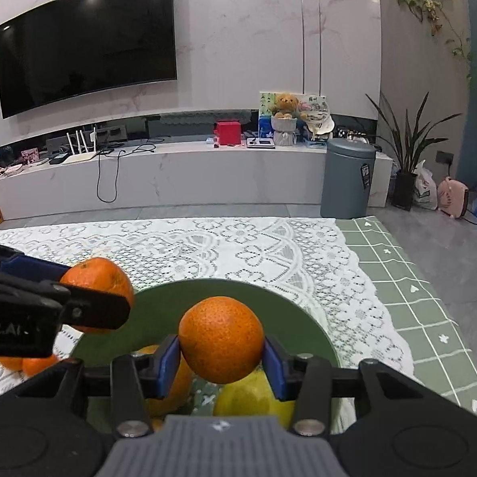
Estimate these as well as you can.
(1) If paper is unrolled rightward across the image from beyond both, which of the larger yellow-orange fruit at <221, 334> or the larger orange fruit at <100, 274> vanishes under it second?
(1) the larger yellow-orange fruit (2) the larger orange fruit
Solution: 1
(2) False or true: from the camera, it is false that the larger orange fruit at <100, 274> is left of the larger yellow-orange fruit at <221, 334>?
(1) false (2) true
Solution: 1
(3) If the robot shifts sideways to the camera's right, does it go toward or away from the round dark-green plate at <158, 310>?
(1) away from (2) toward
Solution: 1
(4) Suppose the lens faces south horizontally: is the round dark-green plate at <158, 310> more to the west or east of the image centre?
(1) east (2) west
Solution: 1
